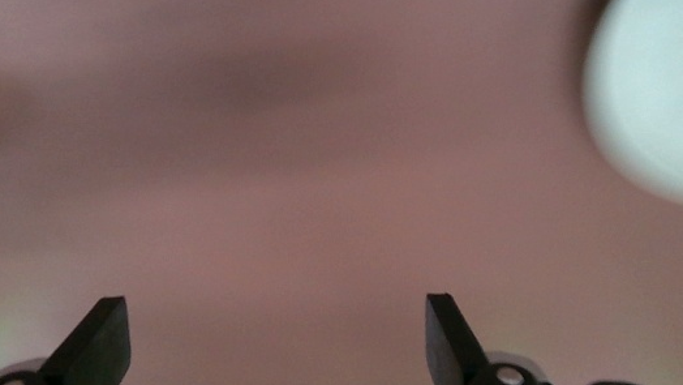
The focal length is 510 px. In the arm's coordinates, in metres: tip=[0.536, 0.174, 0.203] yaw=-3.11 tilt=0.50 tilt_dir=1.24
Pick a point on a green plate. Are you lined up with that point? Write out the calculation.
Green plate: pixel (665, 93)
Spot straight below the gripper: (347, 44)
Gap right in the image ≈ 0.197 m
Gap up in the image ≈ -0.019 m
Image right, in the arm's axes = (cos(yaw), sin(yaw)) = (cos(-3.11), sin(-3.11)) = (-1.000, -0.032)
Image up, in the arm's axes = (-sin(yaw), cos(yaw)) = (0.032, -1.000)
Move = gap right × image right + gap up × image up = 0.197 × (-1.000, -0.032) + (-0.019) × (0.032, -1.000) = (-0.198, 0.013) m
Goal = tip + move = (0.536, 0.174) + (-0.198, 0.013) = (0.338, 0.187) m
Length of the move = √((-0.198)² + 0.013²) = 0.198 m
Lined up (within 0.02 m)? 0.198 ≥ 0.02, so no
